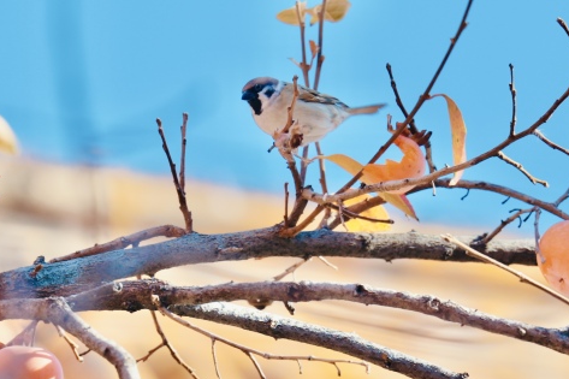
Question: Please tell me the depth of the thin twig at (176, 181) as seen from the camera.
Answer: 101.4 centimetres

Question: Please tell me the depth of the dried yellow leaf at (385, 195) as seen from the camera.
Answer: 95.0 centimetres

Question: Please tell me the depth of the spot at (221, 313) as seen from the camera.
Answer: 100.8 centimetres

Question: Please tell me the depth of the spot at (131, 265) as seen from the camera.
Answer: 101.0 centimetres

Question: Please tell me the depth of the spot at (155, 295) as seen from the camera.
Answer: 91.3 centimetres

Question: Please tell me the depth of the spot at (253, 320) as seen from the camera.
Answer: 98.9 centimetres

